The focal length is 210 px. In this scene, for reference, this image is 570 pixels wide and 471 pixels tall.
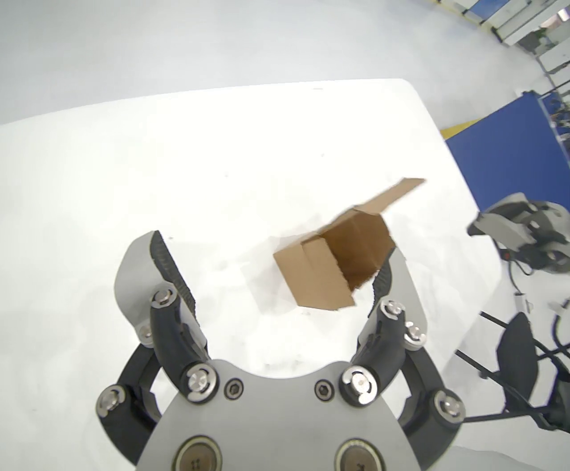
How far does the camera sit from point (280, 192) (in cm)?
31.8

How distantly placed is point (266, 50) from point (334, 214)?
1.61 m

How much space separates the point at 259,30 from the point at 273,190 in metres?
1.75

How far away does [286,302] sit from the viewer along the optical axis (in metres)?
0.28

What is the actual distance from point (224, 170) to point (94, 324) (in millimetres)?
228

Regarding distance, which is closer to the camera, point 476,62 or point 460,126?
point 460,126

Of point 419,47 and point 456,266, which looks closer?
point 456,266

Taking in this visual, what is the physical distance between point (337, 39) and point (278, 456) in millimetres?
2502

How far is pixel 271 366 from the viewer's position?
259 mm

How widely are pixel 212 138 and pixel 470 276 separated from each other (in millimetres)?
606

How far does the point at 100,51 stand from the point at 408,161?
1.46m

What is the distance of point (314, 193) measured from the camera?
0.34 m

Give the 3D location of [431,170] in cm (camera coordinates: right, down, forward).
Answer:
(37.0, -17.1, 49.8)

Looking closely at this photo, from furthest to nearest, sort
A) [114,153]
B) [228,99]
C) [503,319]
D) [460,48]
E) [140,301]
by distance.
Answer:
[460,48] → [503,319] → [228,99] → [114,153] → [140,301]

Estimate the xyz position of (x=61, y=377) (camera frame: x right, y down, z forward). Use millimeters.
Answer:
(-202, 127, 179)

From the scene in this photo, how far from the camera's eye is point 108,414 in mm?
63

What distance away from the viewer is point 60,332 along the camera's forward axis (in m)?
0.19

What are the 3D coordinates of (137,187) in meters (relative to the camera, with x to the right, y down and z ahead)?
(-0.163, -0.062, 0.242)

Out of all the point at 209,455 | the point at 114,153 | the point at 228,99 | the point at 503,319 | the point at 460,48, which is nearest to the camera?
the point at 209,455

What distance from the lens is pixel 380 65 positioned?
6.315 feet

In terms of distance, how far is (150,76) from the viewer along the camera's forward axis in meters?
1.02

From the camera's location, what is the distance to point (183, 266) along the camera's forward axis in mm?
244

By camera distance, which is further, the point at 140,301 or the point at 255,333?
the point at 255,333
